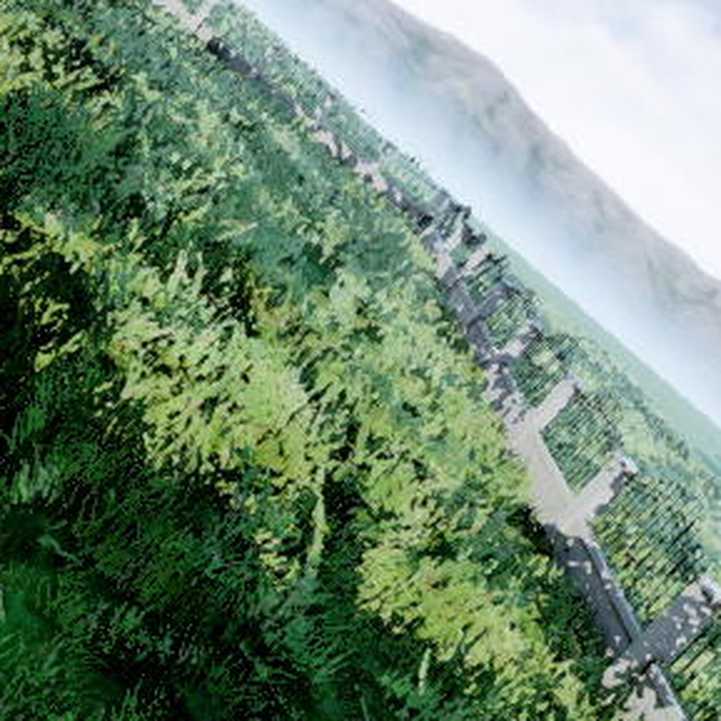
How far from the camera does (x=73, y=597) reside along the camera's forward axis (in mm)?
6890

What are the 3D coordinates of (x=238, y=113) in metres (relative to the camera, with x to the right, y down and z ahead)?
(-3.94, -8.19, 25.67)

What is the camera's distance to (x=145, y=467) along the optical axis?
806cm

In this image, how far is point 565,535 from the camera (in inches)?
586

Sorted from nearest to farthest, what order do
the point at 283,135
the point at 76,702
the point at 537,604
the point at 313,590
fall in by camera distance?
the point at 76,702 → the point at 313,590 → the point at 537,604 → the point at 283,135

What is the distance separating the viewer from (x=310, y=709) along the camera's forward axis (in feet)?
25.7

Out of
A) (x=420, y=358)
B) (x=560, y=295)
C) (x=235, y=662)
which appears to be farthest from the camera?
(x=560, y=295)

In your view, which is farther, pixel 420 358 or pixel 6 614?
pixel 420 358

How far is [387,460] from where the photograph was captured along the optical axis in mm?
12319

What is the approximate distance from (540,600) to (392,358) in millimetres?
6161

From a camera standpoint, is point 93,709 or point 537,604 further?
point 537,604

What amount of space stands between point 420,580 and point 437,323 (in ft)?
42.2

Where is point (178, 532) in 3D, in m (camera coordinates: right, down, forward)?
(-1.60, 1.47, 7.92)

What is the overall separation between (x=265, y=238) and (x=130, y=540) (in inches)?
332

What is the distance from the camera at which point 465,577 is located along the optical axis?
1203 cm

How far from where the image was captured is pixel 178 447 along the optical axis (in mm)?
8742

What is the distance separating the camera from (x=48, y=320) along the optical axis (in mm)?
8913

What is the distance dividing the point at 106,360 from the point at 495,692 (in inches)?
223

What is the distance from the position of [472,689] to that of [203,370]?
4992 millimetres

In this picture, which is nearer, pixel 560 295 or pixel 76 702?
pixel 76 702

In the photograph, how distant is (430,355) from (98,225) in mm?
9954

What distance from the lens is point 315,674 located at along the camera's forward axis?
7.85 metres

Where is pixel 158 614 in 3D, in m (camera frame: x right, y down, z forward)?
(-1.62, 2.02, 7.38)
